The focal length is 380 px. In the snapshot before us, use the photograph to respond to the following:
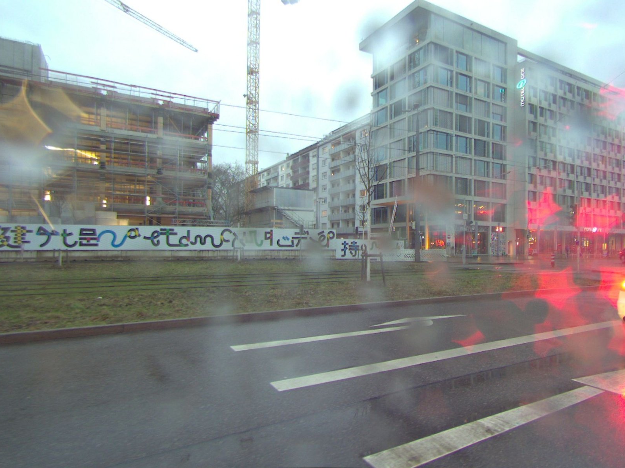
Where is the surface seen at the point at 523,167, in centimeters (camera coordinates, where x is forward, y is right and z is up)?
(6273, 3495, 1051)

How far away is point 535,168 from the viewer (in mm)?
64022

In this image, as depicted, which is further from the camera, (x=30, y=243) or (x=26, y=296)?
(x=30, y=243)

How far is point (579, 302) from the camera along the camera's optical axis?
624cm

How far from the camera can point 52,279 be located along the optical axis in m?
14.6

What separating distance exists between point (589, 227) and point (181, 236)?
7467 centimetres

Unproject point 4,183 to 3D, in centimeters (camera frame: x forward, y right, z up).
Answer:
(3483, -2720, 433)

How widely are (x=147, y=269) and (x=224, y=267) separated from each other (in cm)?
375

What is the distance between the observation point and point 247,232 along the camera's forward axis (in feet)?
122

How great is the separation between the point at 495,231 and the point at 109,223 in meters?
51.1

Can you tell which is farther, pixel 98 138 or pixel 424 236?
pixel 424 236

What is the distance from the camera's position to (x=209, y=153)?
45.1m

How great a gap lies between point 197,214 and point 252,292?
3345 cm

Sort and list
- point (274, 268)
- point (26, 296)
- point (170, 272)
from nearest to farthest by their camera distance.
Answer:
point (26, 296) < point (170, 272) < point (274, 268)

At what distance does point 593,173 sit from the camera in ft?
242

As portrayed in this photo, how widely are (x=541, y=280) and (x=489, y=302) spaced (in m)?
5.19

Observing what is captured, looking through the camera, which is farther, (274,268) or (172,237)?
(172,237)

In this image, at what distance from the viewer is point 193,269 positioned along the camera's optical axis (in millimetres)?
19093

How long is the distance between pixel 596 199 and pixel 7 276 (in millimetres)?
89353

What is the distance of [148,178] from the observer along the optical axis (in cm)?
4470

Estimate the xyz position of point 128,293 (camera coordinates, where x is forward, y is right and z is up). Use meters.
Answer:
(10.95, -5.16, -1.60)

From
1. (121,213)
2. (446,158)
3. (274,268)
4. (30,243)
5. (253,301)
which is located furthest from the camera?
(446,158)

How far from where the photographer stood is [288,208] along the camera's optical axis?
52936 millimetres
